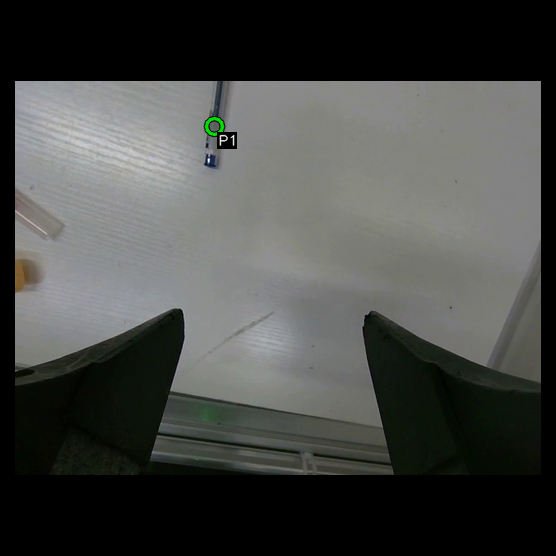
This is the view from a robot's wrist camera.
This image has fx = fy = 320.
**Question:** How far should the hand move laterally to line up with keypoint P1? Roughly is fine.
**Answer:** left by 45 mm

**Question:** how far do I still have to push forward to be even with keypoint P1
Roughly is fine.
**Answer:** 143 mm

